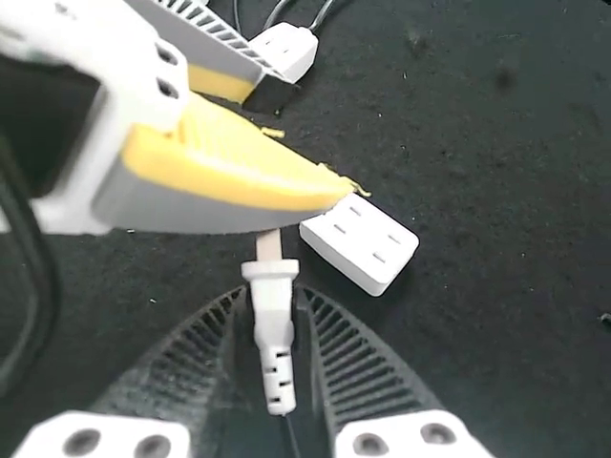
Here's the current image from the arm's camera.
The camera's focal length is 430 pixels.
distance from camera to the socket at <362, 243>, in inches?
7.3 inches

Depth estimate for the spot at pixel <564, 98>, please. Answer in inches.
10.4 inches

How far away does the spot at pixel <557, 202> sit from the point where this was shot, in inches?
8.9 inches

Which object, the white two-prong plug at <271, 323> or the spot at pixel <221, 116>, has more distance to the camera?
the white two-prong plug at <271, 323>

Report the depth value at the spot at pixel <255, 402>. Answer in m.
0.167 metres

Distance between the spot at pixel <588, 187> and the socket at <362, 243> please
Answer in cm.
14.0 centimetres

